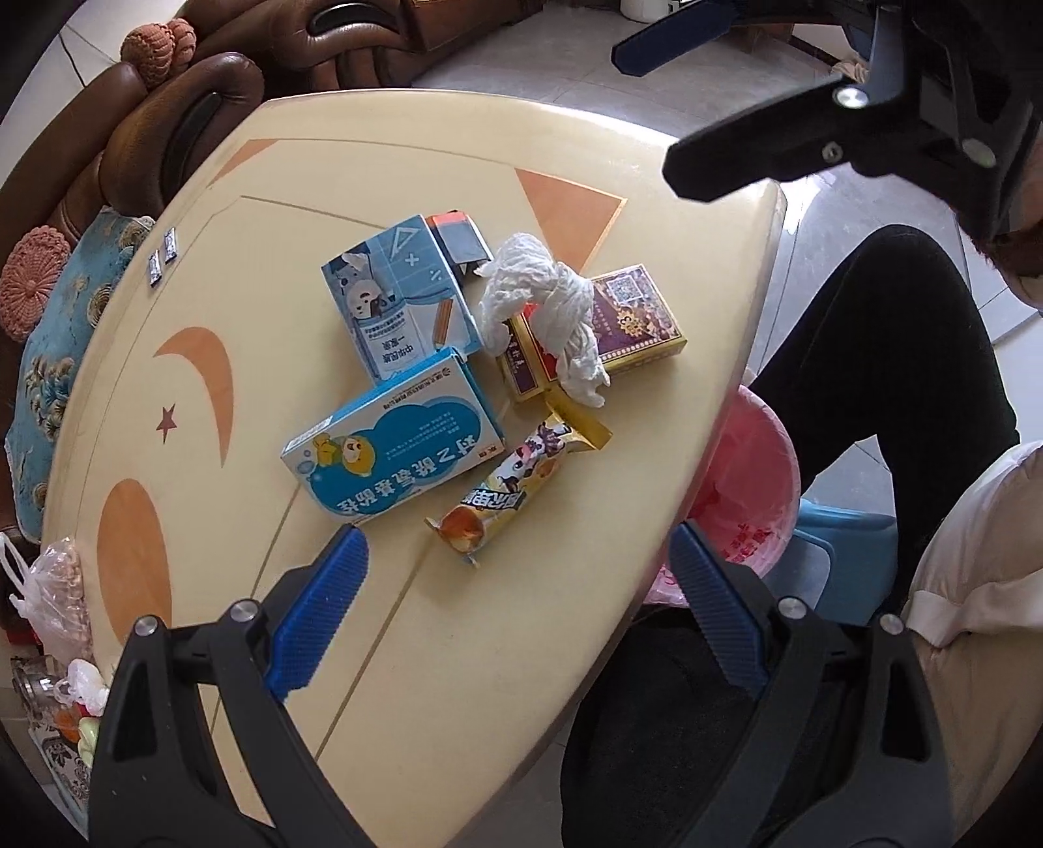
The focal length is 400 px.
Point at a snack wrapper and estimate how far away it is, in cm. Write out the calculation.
Pixel: (570, 428)
Endpoints: (453, 548), (584, 409)
Span in pixels = √((584 - 453)² + (548 - 409)²) = 191 px
Real span ≈ 9.8 cm
Depth = focal length × real span / span in pixels = 400 × 9.8 / 191 = 20.5 cm
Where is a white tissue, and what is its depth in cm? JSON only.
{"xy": [523, 275], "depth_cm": 19.0}
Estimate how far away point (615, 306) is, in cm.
22.1
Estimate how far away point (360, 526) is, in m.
0.227
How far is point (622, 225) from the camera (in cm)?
26.3
